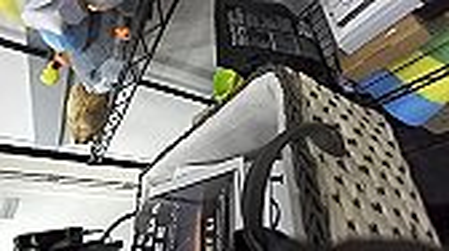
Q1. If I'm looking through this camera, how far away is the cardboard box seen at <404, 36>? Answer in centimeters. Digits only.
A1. 36.5

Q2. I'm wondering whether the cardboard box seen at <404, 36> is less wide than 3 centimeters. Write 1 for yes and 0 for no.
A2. 0

